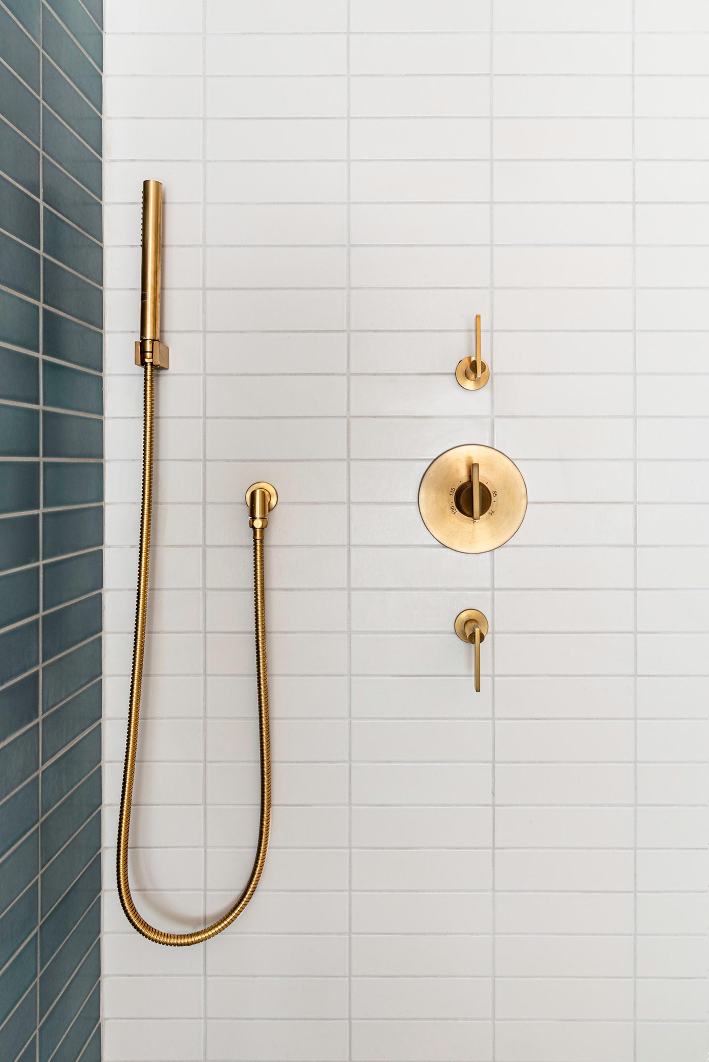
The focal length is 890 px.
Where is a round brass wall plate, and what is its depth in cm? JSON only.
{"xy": [450, 485], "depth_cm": 142.8}
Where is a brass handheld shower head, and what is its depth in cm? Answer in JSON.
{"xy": [151, 278], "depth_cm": 137.7}
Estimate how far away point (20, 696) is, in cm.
120.1
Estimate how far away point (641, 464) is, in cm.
144.0
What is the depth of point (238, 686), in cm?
145.0
